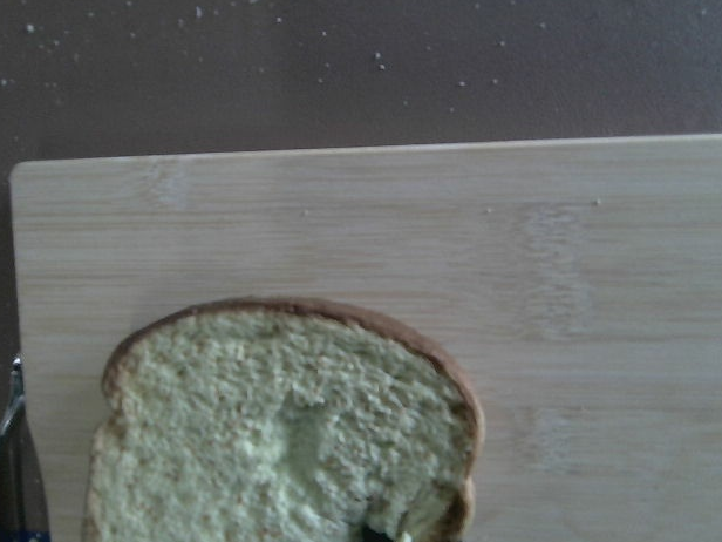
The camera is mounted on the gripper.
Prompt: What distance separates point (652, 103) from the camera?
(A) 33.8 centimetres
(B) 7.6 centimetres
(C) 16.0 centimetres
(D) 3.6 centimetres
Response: (C) 16.0 centimetres

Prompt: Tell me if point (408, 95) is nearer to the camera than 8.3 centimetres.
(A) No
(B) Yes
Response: (A) No

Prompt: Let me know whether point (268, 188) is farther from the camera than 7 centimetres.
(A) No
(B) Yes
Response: (B) Yes

